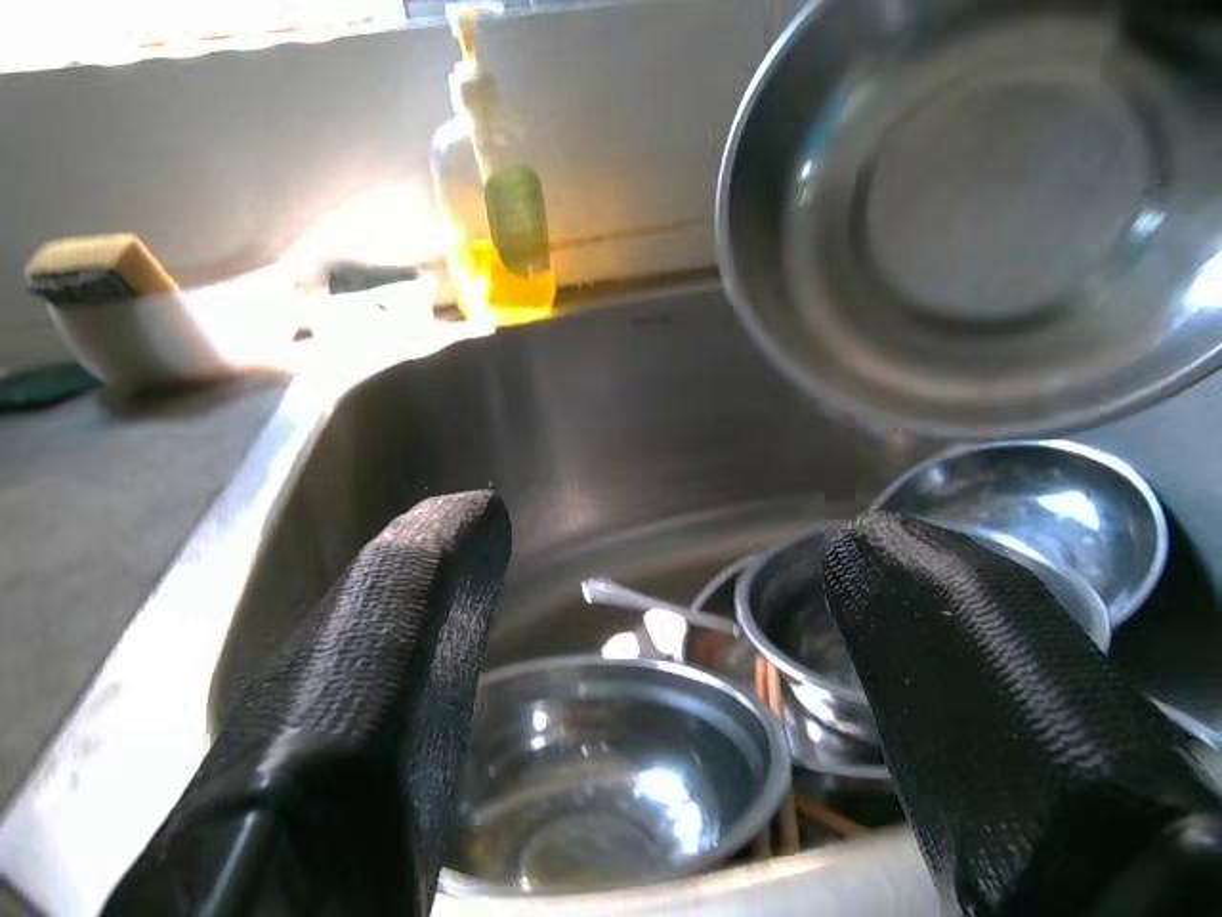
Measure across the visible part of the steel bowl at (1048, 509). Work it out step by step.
Actual size ~ 13.3 cm
Edges: (941, 455), (1163, 567)
Size in pixels = sqrt((1163 - 941)**2 + (567 - 455)**2) = 249 px
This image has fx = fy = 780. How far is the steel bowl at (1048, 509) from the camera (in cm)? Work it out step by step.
Distance from the camera = focal length * actual size / size in pixels = 780 * 13.3 / 249 = 41.7 cm
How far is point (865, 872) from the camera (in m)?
0.11
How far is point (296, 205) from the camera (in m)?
0.54
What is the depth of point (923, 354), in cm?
29.0
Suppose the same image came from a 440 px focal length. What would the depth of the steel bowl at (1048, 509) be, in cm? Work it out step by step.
Distance from the camera = focal length * actual size / size in pixels = 440 * 13.3 / 249 = 23.5 cm
